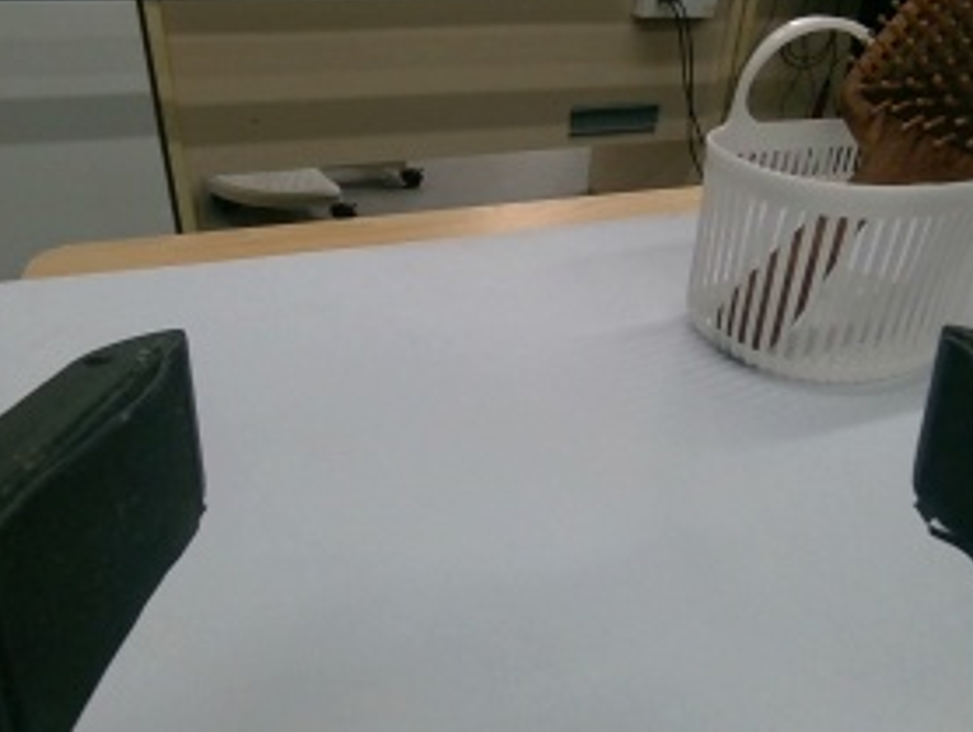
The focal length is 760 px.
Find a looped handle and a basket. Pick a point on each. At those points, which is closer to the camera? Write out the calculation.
Looped handle: pixel (803, 26), depth ≈ 34.1 cm
Basket: pixel (834, 260), depth ≈ 30.5 cm
Comparison: 30.5 < 34.1
Closer: basket
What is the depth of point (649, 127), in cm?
166.5
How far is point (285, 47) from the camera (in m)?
1.342
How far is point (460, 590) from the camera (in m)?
0.232
